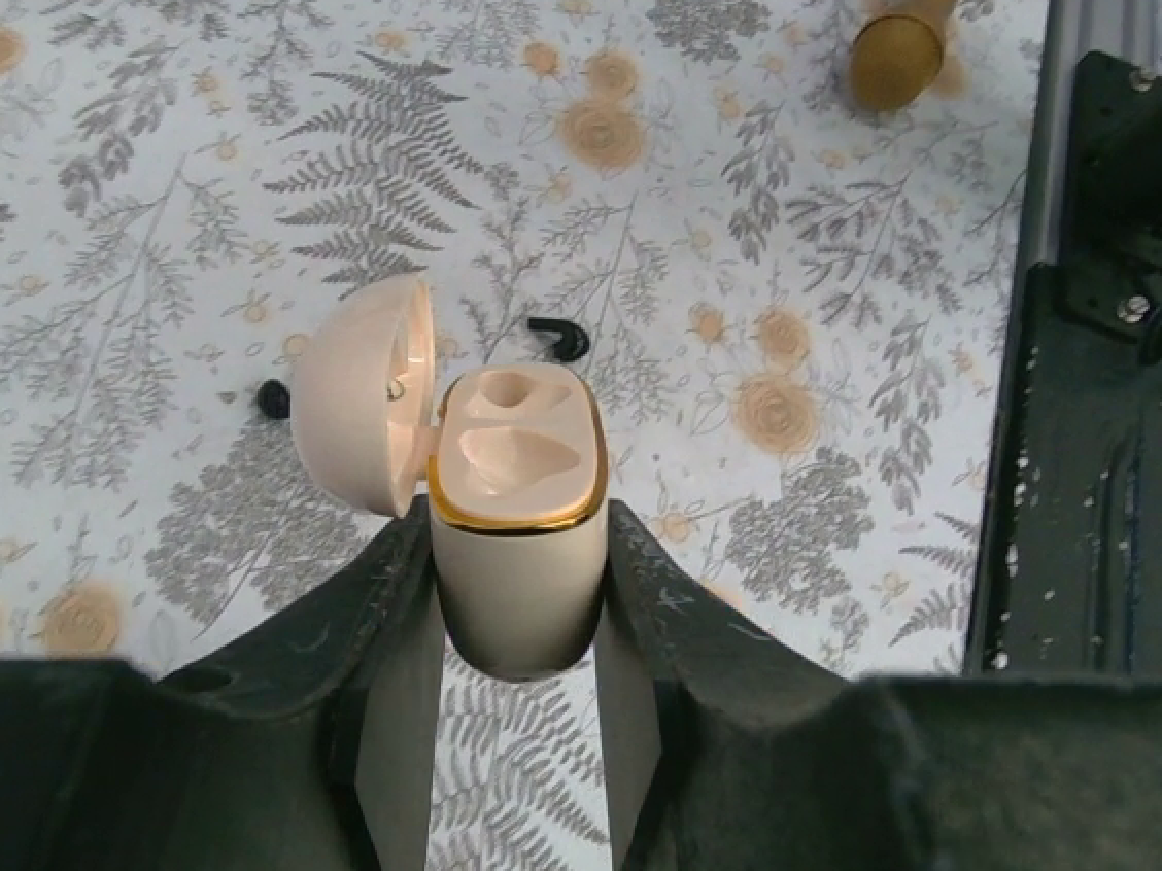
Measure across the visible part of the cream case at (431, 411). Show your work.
Physical size ≈ 5.0 cm
Edges: (340, 303), (596, 607)
Apparent size = √((596 − 340)² + (607 − 303)²) = 397 px
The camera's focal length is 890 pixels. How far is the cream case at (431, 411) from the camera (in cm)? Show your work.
Depth = focal length × physical size ÷ apparent size = 890 × 5.0 ÷ 397 = 11.2 cm
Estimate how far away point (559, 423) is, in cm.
12.0
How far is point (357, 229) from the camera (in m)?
0.419
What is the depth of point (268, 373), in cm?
38.4
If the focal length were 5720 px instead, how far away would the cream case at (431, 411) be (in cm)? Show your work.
Depth = focal length × physical size ÷ apparent size = 5720 × 5.0 ÷ 397 = 72.0 cm
